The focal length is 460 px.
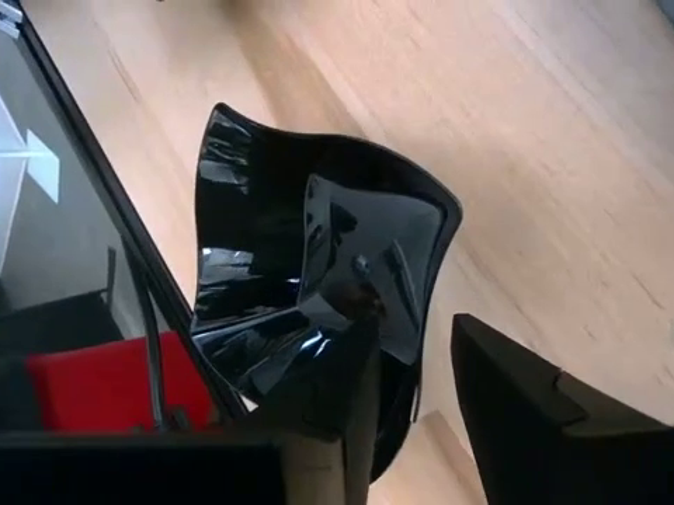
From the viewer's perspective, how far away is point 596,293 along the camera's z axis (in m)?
0.107

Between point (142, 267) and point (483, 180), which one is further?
point (142, 267)

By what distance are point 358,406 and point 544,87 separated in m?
0.088

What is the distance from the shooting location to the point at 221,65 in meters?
0.183

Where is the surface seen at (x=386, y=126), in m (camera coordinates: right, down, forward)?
(0.016, -0.038, 0.138)

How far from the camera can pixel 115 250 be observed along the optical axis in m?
0.266

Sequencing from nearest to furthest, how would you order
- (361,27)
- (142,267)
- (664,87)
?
(664,87) → (361,27) → (142,267)

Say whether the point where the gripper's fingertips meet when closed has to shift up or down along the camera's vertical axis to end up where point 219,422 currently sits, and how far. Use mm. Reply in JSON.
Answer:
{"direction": "down", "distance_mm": 59}

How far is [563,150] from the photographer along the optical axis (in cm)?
10.6

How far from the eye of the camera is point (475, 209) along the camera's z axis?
124 millimetres

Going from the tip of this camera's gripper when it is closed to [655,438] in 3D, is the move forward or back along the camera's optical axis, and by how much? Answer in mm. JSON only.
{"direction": "back", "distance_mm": 70}

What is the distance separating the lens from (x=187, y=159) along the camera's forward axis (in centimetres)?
20.9

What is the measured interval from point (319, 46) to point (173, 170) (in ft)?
0.332

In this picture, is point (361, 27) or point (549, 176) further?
point (361, 27)

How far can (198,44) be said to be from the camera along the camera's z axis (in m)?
0.189

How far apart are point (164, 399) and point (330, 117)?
0.146m

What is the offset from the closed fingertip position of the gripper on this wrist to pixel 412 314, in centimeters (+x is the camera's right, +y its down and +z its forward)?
(-0.2, -0.3, 0.5)

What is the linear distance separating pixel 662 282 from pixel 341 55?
0.111 metres

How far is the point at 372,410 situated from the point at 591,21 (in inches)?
3.85

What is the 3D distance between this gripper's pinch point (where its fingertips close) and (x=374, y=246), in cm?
2.5

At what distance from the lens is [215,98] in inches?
7.41

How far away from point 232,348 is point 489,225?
8.3 cm

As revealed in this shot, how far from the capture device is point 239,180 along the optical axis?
0.442 feet

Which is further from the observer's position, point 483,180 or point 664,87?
point 483,180

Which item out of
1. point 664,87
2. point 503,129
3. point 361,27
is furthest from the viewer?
point 361,27

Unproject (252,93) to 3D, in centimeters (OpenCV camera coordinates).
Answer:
(-3.1, -6.0, 17.4)

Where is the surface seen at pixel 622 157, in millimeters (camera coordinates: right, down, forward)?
(66, -22, 98)
